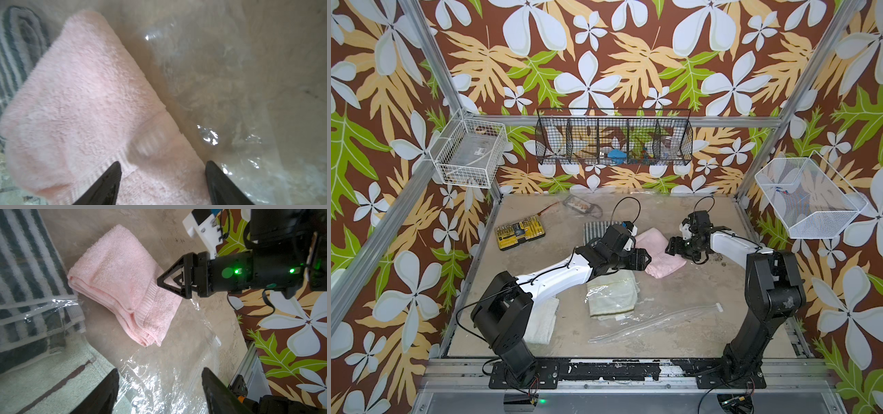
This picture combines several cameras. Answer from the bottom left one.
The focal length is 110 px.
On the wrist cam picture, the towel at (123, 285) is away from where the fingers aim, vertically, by 3 centimetres up.
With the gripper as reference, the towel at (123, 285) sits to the left.
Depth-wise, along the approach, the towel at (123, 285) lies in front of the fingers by 13 centimetres.
